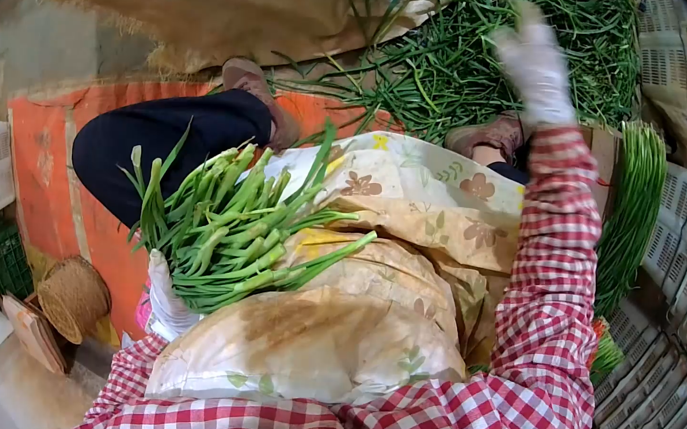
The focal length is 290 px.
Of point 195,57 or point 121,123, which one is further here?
point 195,57

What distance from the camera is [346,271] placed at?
0.919ft

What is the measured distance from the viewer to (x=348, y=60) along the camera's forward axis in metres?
0.57

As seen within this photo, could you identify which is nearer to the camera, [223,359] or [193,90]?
[223,359]

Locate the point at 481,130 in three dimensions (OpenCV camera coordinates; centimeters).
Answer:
(30.4, -18.3, 56.5)

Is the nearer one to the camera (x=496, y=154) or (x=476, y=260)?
(x=476, y=260)

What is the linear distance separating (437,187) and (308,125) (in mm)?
331

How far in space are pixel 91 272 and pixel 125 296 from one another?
172 mm

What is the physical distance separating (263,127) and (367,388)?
0.49m

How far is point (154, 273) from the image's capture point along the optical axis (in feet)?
0.96

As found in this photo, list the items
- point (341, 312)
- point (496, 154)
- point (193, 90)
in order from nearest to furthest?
point (341, 312), point (496, 154), point (193, 90)

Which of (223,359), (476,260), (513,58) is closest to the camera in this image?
(223,359)

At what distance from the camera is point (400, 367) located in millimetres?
175

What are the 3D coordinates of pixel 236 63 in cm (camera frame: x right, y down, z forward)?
(-21.3, -32.3, 52.3)

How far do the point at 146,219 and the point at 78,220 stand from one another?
92.3cm

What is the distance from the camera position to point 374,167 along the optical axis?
0.39 m

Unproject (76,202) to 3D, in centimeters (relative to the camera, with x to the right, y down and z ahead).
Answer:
(-95.1, -6.0, 72.4)

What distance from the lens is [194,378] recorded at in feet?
0.55

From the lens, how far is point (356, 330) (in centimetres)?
20.9

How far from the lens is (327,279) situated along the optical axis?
0.28 metres

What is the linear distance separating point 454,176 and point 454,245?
0.728 feet

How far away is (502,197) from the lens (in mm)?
445

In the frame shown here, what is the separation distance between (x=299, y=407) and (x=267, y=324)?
7.2 centimetres
